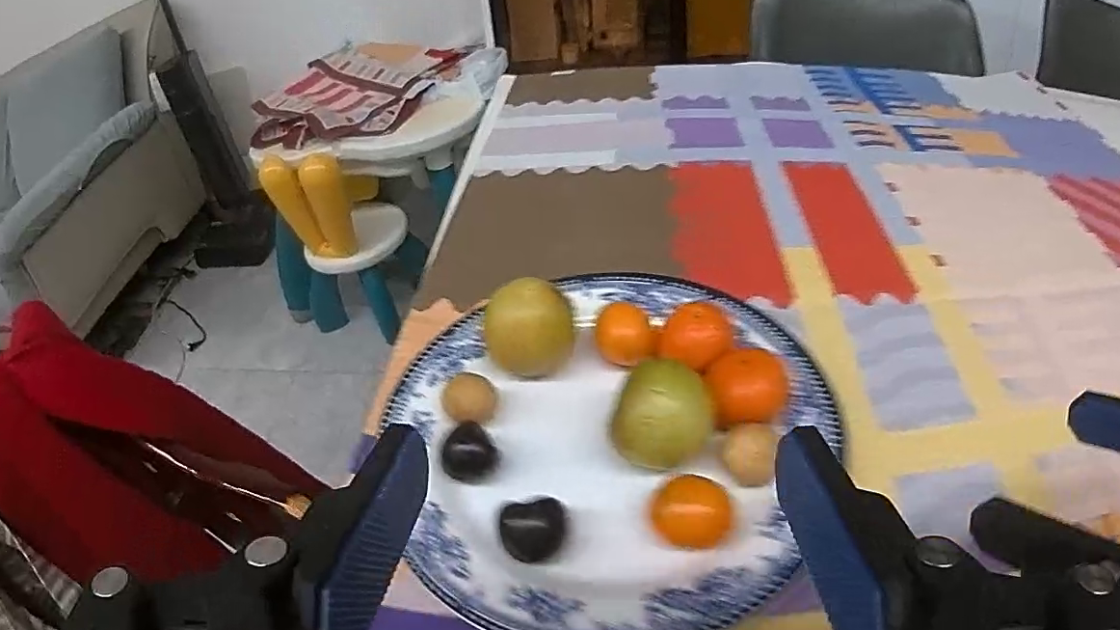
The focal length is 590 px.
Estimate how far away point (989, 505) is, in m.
0.122
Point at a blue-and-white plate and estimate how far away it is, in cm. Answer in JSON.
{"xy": [616, 593], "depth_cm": 20.5}
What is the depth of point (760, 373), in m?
0.256
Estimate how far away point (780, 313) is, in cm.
33.5
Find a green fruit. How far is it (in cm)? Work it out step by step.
Location: (664, 415)
Edges: (647, 467), (682, 363)
Apparent size = √((682 − 647)² + (467 − 363)²) = 110 px
Real size ≈ 4.5 cm
Depth = focal length × real size / apparent size = 590 × 4.5 / 110 = 24.1 cm
